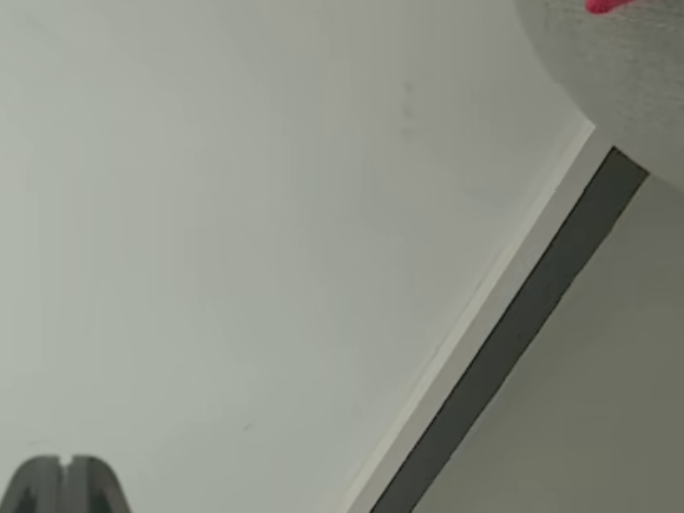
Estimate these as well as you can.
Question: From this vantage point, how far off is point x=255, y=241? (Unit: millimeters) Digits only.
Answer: 658

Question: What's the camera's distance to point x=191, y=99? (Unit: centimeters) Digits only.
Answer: 60.6

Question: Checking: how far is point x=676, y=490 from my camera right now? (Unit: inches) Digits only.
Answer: 24.7

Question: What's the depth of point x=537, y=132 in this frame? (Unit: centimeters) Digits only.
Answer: 70.5

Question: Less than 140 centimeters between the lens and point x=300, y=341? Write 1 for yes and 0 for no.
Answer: 1

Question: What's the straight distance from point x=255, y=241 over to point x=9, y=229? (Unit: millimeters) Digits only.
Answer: 189

